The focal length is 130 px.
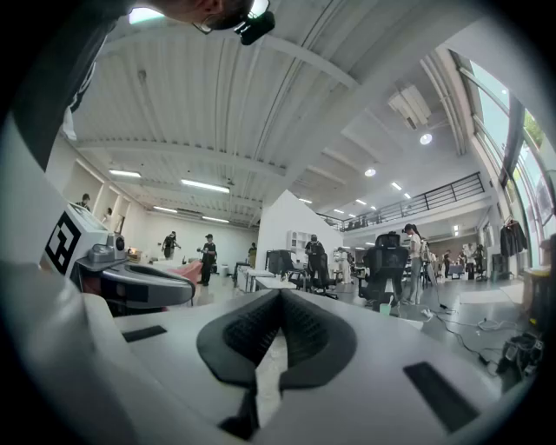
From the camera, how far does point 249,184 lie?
3365 mm

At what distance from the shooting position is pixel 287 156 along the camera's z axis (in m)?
2.368

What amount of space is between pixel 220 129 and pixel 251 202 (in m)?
2.522

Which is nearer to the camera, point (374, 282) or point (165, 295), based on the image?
point (165, 295)

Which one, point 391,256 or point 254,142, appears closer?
point 391,256

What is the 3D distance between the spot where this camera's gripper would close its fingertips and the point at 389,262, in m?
1.842

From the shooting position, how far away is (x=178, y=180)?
10.819 ft

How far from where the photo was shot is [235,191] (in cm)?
375.2

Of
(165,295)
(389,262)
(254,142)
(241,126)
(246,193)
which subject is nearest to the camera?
(165,295)

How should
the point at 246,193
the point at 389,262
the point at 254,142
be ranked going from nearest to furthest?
1. the point at 389,262
2. the point at 254,142
3. the point at 246,193

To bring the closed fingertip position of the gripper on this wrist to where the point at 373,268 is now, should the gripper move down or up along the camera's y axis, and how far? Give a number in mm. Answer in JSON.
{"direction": "down", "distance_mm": 488}

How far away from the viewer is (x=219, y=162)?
93.02 inches

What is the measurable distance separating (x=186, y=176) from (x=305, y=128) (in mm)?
3313

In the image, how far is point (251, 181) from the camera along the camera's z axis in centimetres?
320.4

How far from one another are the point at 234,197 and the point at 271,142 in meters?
2.426

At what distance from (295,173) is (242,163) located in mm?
1078

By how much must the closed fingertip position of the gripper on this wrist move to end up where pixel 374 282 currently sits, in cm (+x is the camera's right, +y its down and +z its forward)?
(118.6, 68.1, 126.4)

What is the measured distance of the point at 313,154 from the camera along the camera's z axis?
6.345 feet

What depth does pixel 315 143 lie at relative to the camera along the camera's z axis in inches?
72.15

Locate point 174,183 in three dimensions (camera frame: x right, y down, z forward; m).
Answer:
(-3.463, -1.322, 3.491)

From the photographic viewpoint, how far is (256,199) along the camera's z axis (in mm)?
4107

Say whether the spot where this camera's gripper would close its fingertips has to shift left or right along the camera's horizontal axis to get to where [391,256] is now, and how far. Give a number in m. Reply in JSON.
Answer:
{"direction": "right", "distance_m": 1.357}

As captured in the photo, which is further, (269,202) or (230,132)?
(269,202)

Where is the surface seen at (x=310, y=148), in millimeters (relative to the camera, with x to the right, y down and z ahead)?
(484, -1246, 1947)

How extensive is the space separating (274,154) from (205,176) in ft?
6.571

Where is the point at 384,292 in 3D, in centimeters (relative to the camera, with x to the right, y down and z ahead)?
(124.1, 81.6, 123.5)

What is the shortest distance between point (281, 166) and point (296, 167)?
0.444 metres
